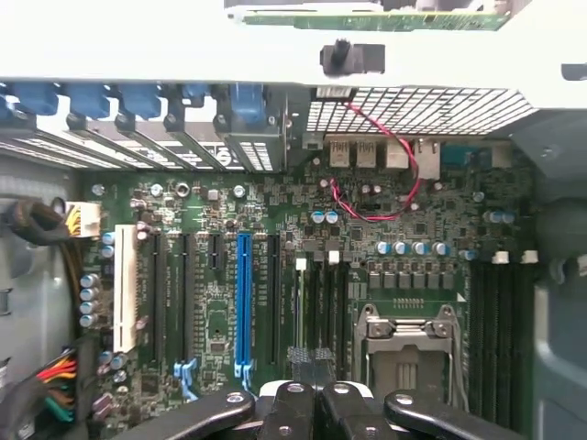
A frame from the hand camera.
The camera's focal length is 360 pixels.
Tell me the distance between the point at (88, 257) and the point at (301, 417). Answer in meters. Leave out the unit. 0.228
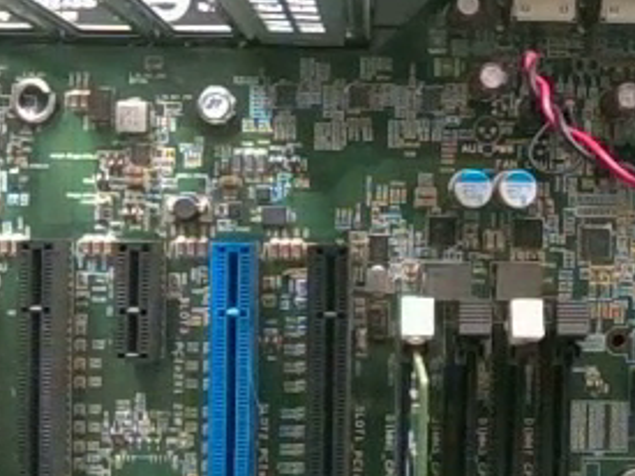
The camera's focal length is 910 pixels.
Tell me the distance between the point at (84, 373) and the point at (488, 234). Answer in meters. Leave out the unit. 0.093
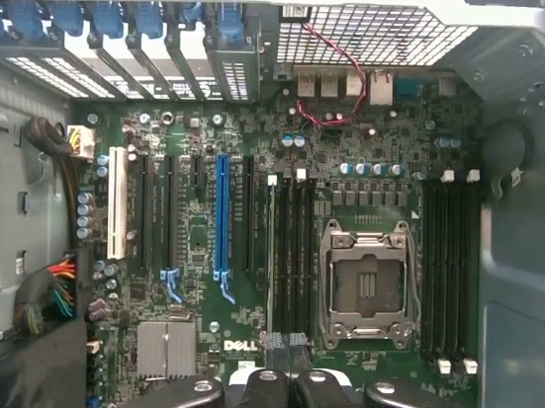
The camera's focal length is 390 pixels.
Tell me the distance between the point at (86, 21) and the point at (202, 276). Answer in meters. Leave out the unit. 0.194
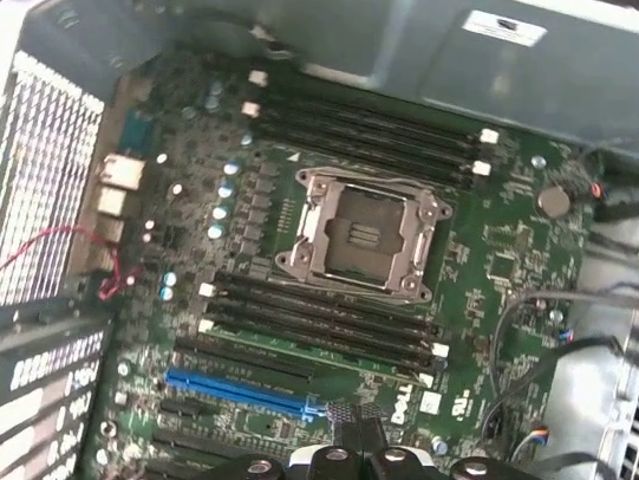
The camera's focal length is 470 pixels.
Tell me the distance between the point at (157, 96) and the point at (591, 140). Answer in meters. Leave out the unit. 0.276
